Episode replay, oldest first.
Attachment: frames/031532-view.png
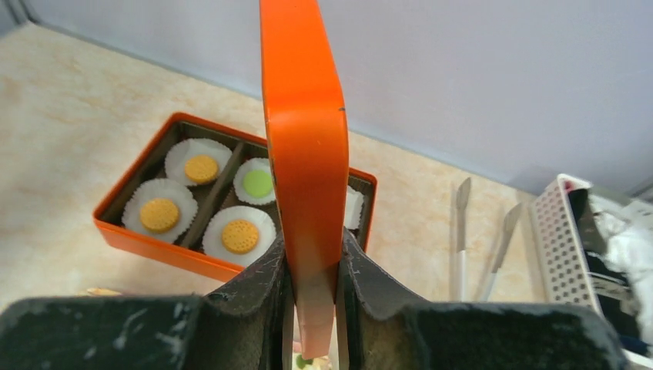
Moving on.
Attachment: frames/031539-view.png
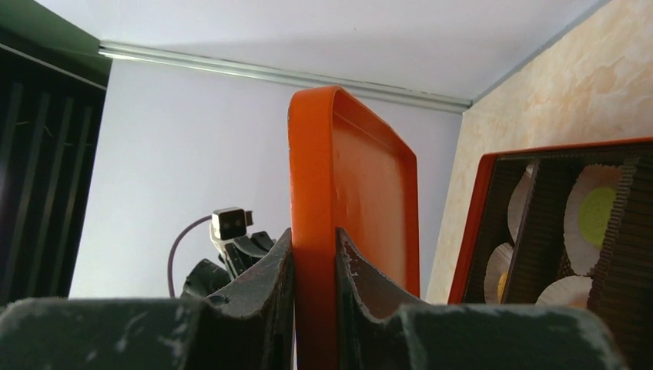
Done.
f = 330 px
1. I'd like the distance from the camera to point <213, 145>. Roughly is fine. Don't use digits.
eighty-six centimetres
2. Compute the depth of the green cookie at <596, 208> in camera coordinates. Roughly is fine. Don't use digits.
twenty-five centimetres
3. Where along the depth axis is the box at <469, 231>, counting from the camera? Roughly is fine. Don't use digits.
forty centimetres
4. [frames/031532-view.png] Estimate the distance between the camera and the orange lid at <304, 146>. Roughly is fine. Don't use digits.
seven centimetres
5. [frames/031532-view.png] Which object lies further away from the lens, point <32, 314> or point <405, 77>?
point <405, 77>
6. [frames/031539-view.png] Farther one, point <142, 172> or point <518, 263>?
point <142, 172>
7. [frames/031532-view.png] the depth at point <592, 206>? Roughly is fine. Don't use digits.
fifty-three centimetres
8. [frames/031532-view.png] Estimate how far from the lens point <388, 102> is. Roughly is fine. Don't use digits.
fifty-nine centimetres
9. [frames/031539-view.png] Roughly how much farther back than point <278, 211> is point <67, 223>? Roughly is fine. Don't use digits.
one hundred twenty-nine centimetres
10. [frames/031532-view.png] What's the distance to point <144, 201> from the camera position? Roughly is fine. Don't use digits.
forty-four centimetres
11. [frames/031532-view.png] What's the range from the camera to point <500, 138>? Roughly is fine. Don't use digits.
fifty-nine centimetres
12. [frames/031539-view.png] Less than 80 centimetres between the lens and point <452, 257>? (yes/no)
yes
